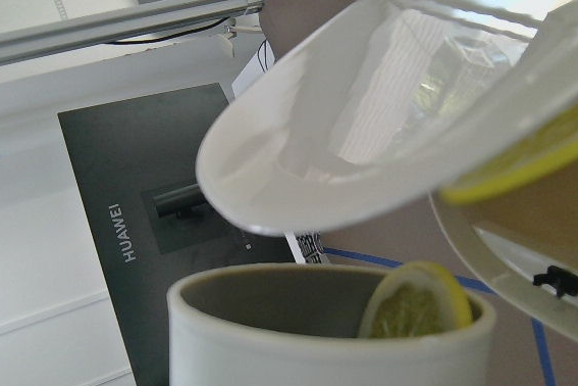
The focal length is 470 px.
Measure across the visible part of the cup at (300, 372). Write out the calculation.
Physical size ≈ 7.4 cm
Endpoints: (171, 372), (484, 372)
Size in pixels = 484 − 171 = 313 px
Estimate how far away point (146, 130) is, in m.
0.886
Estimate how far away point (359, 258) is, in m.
0.647
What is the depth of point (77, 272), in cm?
247.5
